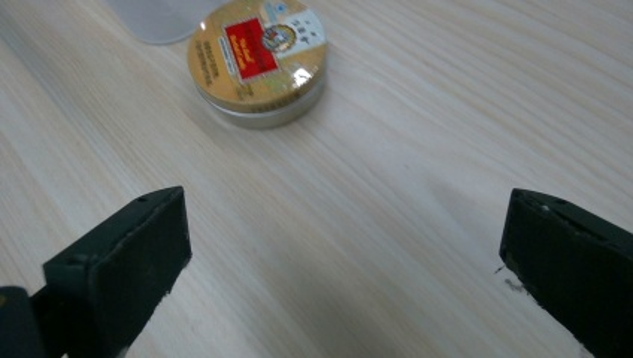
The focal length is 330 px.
How wide do my fingers need to spread to hold the red label in mm? -> 16 mm
Looking at this photo, what's the depth of the red label in mm? -> 159 mm
